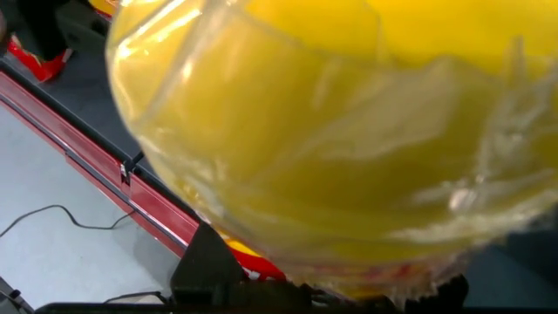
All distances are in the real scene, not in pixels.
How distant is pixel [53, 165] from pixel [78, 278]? 51.6 cm
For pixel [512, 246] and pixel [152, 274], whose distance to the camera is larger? pixel [152, 274]
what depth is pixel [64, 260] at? 111.4 cm
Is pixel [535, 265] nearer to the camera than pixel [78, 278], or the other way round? pixel [535, 265]
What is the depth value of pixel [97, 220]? 117.3 cm
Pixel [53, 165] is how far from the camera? 126.4 cm
